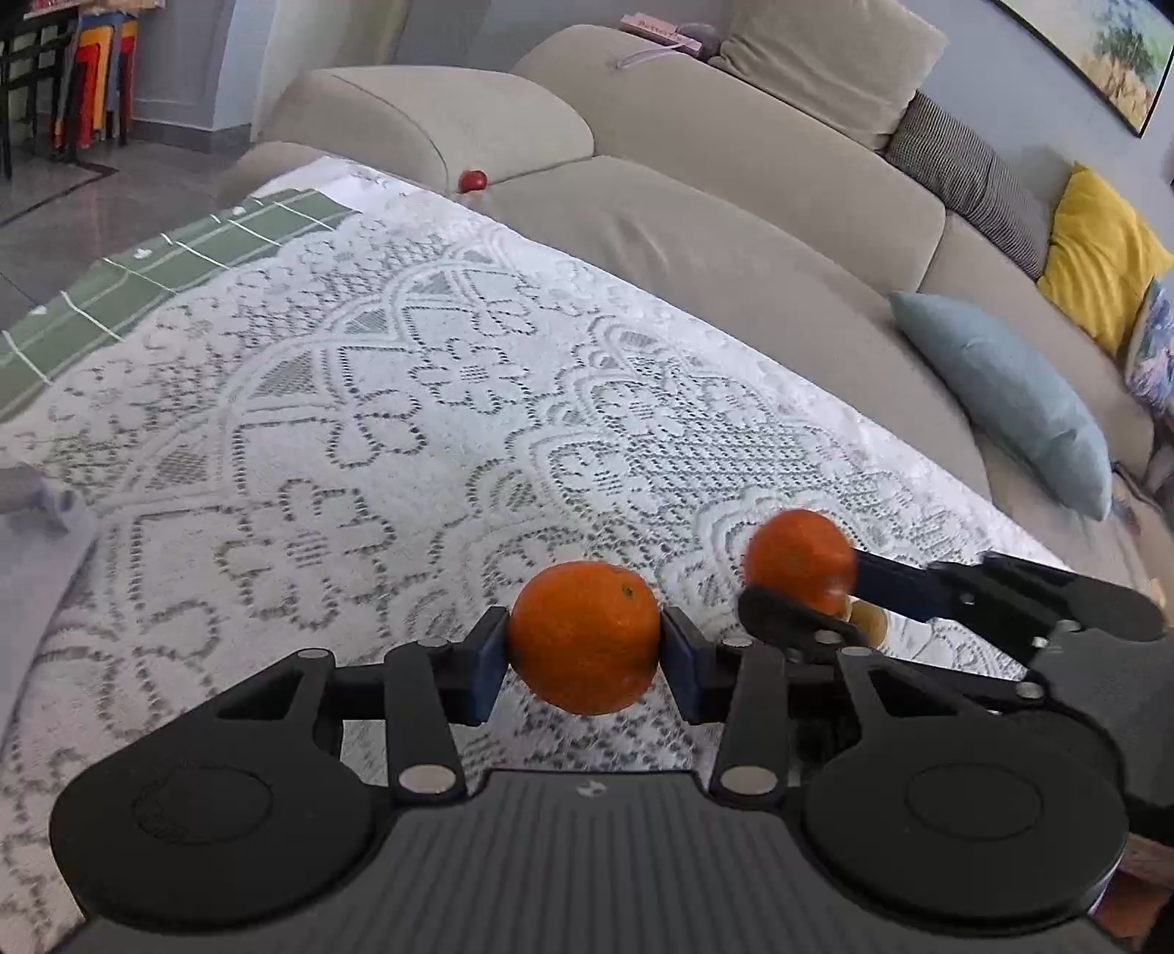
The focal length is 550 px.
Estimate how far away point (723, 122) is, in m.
0.92
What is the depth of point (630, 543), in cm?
24.2
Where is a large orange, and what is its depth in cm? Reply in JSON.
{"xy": [585, 624], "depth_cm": 13.0}
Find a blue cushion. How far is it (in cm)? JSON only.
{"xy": [1000, 379], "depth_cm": 57.9}
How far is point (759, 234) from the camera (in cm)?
74.8
